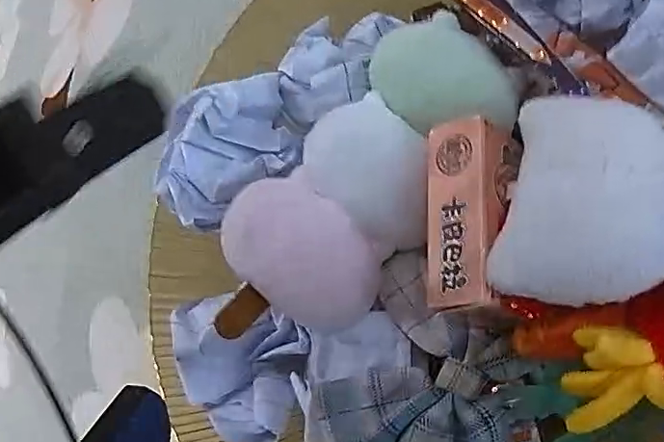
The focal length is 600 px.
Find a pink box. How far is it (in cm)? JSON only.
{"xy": [462, 213], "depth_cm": 16.6}
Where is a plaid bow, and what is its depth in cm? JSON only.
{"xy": [447, 405], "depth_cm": 18.1}
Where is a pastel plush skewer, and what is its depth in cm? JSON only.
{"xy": [351, 194], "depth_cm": 18.8}
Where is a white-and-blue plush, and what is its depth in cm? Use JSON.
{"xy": [650, 203], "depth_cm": 13.2}
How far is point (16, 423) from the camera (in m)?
0.439
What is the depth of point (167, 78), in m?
0.374
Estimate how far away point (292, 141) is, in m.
0.210
